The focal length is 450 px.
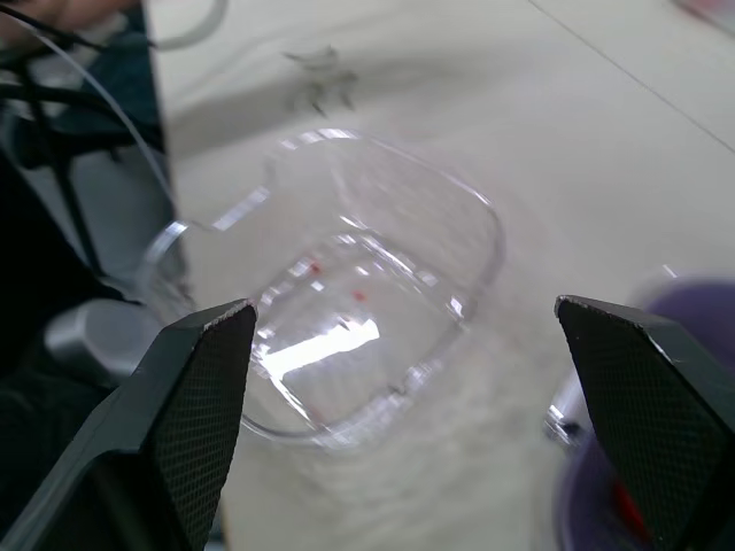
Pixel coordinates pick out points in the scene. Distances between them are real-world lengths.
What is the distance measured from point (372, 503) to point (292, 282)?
0.14 metres

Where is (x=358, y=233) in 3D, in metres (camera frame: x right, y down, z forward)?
(-0.007, -0.030, 0.316)

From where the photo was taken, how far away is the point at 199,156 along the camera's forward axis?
1.273ft

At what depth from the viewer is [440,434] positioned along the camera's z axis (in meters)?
0.23

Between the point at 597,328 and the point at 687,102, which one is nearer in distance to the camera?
the point at 597,328

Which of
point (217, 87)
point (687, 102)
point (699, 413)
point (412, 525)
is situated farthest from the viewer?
point (217, 87)

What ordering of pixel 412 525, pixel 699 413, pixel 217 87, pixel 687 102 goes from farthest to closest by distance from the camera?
pixel 217 87 > pixel 687 102 > pixel 412 525 > pixel 699 413

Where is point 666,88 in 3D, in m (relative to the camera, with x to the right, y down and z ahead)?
(0.241, -0.152, 0.359)

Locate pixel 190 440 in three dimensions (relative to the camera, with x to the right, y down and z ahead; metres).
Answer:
(-0.026, 0.024, 0.065)

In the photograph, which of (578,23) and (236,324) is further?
(578,23)

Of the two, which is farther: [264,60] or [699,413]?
[264,60]

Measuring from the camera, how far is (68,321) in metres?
0.38

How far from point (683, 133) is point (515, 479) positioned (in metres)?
0.28

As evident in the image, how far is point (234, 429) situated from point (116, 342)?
15.00 inches

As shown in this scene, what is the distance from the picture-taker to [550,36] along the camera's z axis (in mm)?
421

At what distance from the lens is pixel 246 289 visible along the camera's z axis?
0.30 m

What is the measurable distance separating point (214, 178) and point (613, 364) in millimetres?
348

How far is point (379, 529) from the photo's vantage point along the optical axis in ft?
0.69

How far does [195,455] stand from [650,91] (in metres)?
0.43

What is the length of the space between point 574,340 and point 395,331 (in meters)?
0.18

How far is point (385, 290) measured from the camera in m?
0.29

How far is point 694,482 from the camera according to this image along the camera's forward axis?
6.1 cm

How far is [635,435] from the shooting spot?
74 mm
